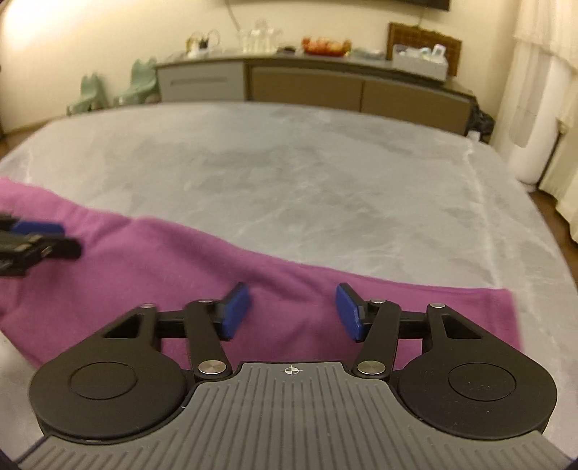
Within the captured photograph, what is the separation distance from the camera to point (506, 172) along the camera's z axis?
0.301 meters

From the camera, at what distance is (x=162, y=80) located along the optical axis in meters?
1.200

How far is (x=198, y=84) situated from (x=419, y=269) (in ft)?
4.668

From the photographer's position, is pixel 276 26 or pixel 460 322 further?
pixel 276 26

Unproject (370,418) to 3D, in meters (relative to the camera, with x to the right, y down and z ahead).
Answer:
(0.016, 0.038, 0.044)

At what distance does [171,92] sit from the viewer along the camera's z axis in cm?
124.7

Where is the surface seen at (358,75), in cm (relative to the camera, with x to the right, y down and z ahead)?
(28.3, -68.8, 100.8)

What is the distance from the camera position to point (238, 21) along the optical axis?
1.176 meters

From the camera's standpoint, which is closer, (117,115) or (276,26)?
(117,115)

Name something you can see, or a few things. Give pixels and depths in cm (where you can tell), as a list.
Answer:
- long cabinet (307, 87): 108.1 cm
- magenta garment (202, 275)

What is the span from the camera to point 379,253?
0.638 feet

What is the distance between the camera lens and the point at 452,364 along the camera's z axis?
54 millimetres

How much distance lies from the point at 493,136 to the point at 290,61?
1.183 m

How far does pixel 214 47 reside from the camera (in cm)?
127.9

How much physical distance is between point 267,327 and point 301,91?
3.876ft

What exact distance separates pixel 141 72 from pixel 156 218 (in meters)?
1.862

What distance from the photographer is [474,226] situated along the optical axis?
0.219 meters

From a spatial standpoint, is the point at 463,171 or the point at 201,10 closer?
the point at 463,171
